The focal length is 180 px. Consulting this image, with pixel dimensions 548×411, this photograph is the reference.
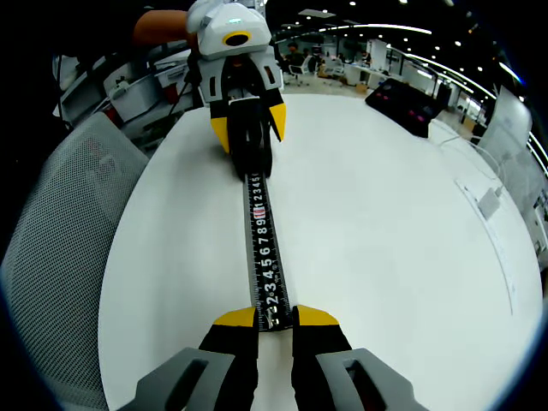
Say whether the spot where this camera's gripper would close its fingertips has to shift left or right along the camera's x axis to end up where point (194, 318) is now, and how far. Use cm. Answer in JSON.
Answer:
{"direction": "left", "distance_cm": 7.0}

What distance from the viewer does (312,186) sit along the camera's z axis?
0.206 m

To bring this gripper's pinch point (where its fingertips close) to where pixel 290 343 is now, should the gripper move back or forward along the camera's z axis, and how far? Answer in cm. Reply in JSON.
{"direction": "back", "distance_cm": 2.2}

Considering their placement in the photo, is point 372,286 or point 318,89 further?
point 318,89

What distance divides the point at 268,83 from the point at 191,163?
167mm

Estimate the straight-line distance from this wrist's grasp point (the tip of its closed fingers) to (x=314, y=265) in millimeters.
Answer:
42

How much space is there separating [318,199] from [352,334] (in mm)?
137

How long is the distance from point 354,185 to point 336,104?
35.9 centimetres

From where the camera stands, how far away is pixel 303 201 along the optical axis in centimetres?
19.1

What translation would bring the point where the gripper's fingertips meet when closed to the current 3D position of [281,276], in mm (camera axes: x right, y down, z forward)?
(0, -18, 6)

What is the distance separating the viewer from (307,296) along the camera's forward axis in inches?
5.14

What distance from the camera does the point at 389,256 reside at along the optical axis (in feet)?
0.476

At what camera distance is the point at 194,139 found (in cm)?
31.3

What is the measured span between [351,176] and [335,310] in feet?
0.534

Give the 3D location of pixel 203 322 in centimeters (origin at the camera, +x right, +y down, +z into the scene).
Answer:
(-5.8, 8.3, 11.8)

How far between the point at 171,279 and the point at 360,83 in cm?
475.8

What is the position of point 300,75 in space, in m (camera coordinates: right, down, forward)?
(0.587, -3.530, 3.475)

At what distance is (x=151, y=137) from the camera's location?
1.105 m

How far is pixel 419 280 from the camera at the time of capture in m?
0.125

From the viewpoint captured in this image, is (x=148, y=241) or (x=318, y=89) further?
(x=318, y=89)

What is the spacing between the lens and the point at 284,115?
206 millimetres

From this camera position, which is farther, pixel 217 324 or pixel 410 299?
pixel 410 299

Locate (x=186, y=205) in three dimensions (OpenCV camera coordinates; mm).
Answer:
(-108, -15, 198)

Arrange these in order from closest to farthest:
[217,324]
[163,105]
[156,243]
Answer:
[217,324]
[156,243]
[163,105]

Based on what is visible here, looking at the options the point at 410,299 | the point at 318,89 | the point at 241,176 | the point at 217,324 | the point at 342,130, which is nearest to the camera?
the point at 217,324

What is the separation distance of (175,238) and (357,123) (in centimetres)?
39.4

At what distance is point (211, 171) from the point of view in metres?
0.236
